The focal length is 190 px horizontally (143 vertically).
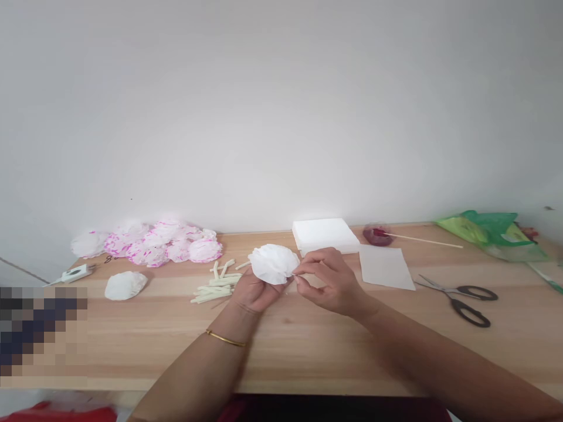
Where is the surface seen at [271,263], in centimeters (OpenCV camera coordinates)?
(-1.9, 11.5, 31.1)

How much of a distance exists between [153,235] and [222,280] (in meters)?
0.232

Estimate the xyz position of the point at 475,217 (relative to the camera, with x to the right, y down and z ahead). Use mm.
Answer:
(447, 19, 513)

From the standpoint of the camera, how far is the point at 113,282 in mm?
364

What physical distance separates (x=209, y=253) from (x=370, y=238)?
0.408m

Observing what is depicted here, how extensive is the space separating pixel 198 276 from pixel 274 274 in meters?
0.224

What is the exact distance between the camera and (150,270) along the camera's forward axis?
438 mm

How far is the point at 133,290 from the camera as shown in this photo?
37.8cm

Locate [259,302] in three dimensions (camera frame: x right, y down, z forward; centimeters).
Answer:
(-3.9, 20.9, 32.0)

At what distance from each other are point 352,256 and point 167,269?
46.5 cm

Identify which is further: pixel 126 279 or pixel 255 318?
pixel 126 279

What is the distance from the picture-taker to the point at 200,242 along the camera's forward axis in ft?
1.492

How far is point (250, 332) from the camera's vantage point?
1.001ft

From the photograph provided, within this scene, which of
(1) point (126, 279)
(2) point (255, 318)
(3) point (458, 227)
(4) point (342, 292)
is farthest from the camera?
(3) point (458, 227)

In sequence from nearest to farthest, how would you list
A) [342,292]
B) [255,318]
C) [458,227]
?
[342,292] → [255,318] → [458,227]

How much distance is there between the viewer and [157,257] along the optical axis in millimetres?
435

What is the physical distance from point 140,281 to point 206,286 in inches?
6.41

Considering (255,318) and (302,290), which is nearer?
(302,290)

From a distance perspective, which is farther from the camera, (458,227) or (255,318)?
(458,227)

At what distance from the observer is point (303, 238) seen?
490 mm

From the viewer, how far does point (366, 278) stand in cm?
43.1

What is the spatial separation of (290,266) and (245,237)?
252 millimetres

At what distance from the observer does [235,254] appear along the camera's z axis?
0.475 metres
